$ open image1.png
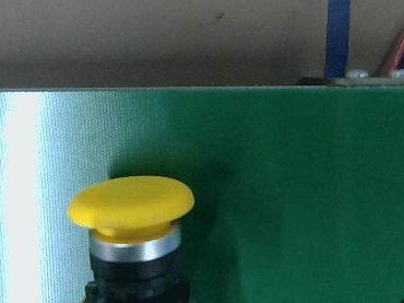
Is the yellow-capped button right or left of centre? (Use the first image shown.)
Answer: left
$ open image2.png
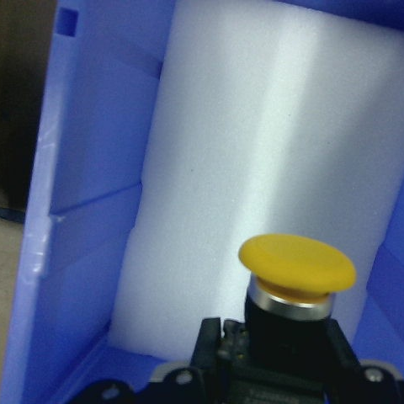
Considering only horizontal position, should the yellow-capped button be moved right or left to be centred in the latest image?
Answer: left
